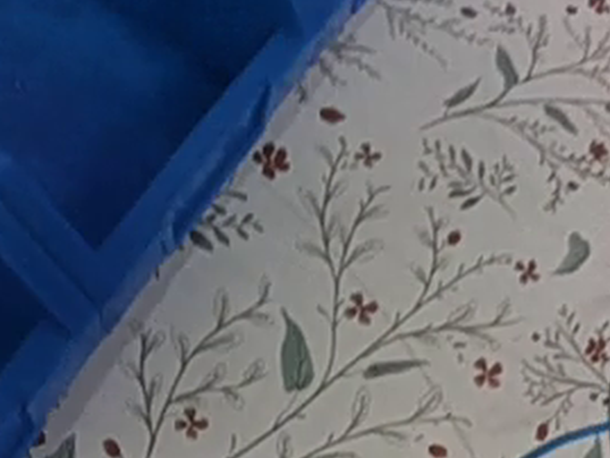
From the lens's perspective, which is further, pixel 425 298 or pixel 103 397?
pixel 425 298

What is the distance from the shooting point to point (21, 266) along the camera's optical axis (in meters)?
0.219

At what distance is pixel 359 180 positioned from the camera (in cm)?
35.5

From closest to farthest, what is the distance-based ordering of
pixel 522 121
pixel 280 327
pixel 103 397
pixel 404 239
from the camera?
pixel 103 397 < pixel 280 327 < pixel 404 239 < pixel 522 121

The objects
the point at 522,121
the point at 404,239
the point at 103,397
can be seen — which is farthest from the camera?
the point at 522,121

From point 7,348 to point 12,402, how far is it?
62mm

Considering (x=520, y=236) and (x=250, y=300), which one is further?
(x=520, y=236)

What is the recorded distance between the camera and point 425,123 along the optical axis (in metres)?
0.374

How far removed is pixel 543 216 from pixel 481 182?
3.5cm

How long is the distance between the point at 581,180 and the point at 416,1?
13.2cm

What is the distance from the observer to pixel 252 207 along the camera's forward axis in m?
0.341

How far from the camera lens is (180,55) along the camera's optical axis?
1.187 ft

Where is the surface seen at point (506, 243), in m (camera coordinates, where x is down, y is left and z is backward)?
(0.007, -0.095, -0.354)

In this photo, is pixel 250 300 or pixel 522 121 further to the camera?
pixel 522 121

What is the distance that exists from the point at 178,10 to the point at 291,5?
0.218 feet

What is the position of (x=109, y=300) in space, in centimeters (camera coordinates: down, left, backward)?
(2.4, 6.6, -25.4)

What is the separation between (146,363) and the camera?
305mm

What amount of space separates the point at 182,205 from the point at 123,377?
7.4cm

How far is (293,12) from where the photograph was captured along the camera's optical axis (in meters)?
0.303

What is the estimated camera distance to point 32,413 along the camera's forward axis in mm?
244

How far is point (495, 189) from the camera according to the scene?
365 mm

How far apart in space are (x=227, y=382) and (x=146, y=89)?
14.2cm

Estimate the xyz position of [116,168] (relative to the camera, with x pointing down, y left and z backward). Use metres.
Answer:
(-0.026, 0.083, -0.335)
